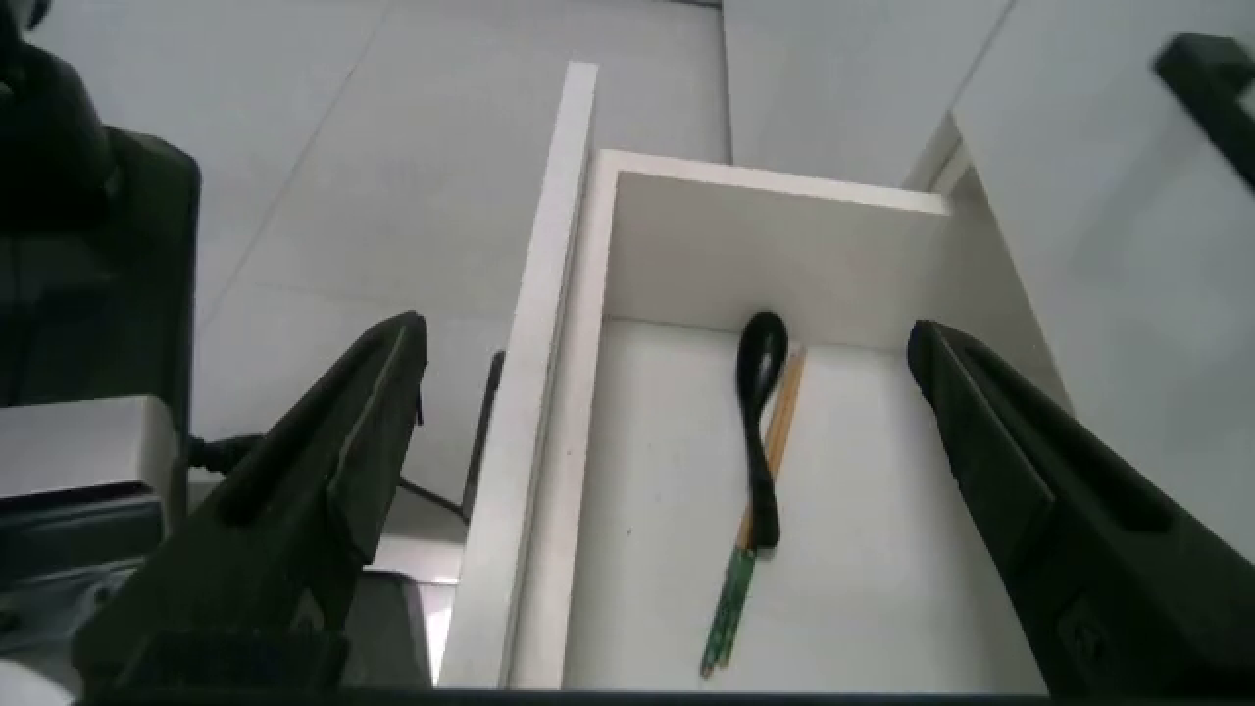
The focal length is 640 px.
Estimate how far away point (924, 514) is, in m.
0.38
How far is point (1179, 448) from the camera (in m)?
0.22
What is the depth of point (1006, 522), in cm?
9.4
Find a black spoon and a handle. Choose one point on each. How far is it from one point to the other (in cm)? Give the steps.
Black spoon: pixel (765, 336), depth ≈ 40.4 cm
Handle: pixel (1201, 71), depth ≈ 21.1 cm
Difference across the image ≈ 13.2 cm
Depth difference = 40.4 − 21.1 = 19.3 cm
Distance = √(difference across the image² + depth difference²) = √(13.2² + 19.3²) = 23.4 cm
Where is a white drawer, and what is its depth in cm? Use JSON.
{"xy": [712, 242], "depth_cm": 38.5}
